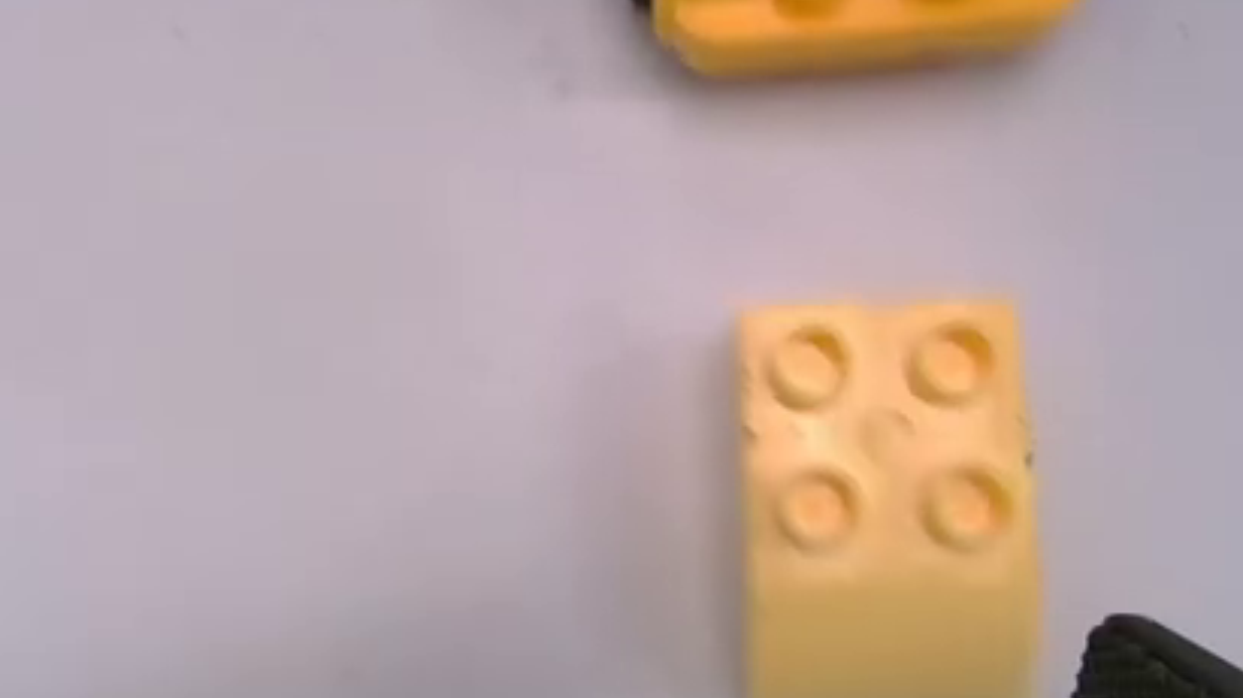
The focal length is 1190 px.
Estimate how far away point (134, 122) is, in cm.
17.7
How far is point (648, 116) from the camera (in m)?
0.167
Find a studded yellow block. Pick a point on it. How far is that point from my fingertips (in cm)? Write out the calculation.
Where the fingertips would meet: at (506, 690), depth ~ 9.5 cm
Studded yellow block: at (887, 445), depth ~ 13.3 cm
Forward = object depth - fingertip depth = 13.3 - 9.5 = 3.8 cm
Right of the fingertips ~ 4.3 cm
Down from the fingertips ~ -1.4 cm
Total distance = sqrt(forward**2 + right**2 + down**2) = sqrt(3.8**2 + 4.3**2 + (-1.4)**2) = 5.9 cm
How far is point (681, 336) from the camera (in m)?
0.159
